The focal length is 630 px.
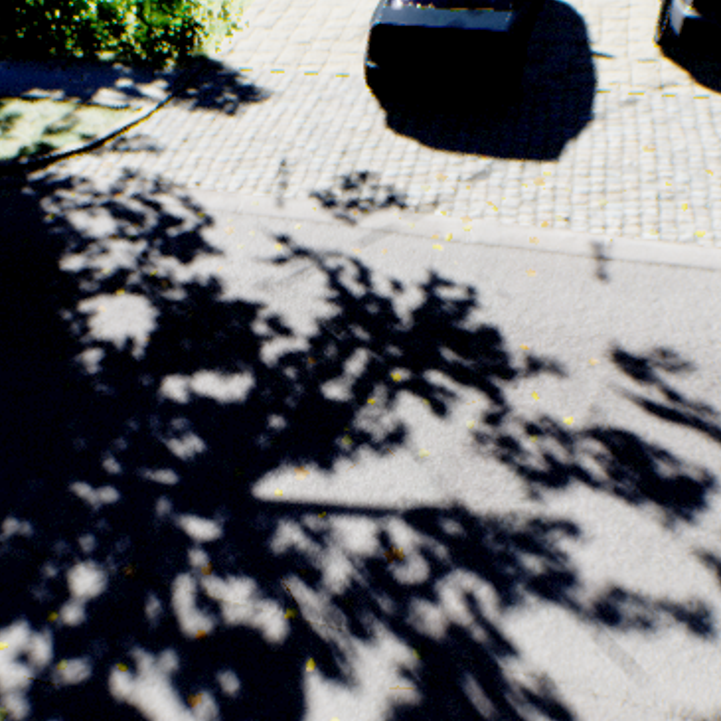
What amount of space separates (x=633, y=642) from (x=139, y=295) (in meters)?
5.33

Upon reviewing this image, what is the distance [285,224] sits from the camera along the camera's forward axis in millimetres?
7272

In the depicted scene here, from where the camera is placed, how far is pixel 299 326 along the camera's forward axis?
241 inches

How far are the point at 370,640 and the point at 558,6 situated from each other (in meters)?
10.8

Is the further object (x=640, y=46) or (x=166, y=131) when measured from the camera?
(x=640, y=46)

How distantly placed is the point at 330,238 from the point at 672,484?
13.5 ft

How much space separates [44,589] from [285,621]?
70.3 inches

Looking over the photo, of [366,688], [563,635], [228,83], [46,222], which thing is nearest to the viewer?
[366,688]

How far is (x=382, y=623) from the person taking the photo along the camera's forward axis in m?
4.09

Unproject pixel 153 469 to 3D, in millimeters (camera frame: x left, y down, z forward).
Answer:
(1700, 895, 4960)

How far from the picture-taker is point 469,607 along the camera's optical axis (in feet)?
13.7

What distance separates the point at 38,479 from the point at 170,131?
18.1 feet

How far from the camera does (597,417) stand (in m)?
5.35

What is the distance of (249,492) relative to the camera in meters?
4.81

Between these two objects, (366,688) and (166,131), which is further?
(166,131)

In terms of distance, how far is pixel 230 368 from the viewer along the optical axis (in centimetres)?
574

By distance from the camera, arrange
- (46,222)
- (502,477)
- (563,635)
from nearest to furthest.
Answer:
(563,635), (502,477), (46,222)

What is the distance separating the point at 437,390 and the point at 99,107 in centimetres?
673

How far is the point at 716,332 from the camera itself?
602 centimetres

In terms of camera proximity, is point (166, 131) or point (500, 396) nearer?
point (500, 396)

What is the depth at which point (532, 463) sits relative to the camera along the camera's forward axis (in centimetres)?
503

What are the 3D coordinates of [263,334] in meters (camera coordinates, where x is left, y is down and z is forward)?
(0.94, -0.21, 6.05)

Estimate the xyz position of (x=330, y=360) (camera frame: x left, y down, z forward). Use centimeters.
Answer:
(29, 3, 581)
